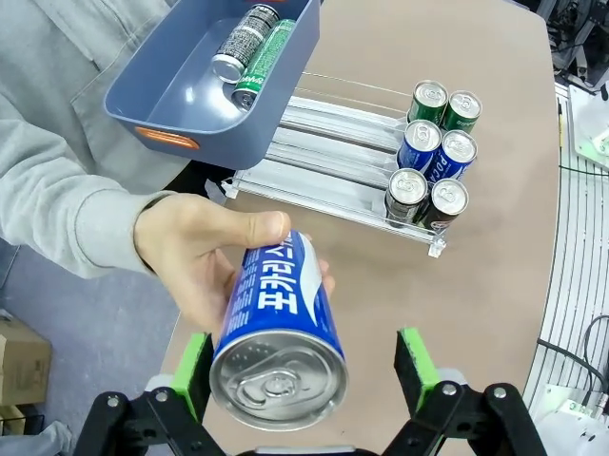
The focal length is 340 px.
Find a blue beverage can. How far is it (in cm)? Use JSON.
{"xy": [422, 142], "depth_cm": 43.5}
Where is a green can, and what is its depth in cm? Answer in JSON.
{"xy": [244, 89], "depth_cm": 34.2}
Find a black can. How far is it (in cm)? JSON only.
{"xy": [449, 199], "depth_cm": 42.6}
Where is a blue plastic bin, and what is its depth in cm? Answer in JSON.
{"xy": [167, 97], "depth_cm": 40.8}
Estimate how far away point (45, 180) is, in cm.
27.3
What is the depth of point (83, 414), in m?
1.326
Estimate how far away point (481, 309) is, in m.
0.496
